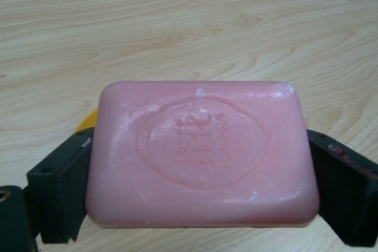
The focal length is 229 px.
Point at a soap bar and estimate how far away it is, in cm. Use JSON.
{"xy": [203, 158], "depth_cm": 7.6}
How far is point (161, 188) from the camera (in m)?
0.073
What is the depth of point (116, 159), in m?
0.076
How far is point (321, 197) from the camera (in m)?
0.077
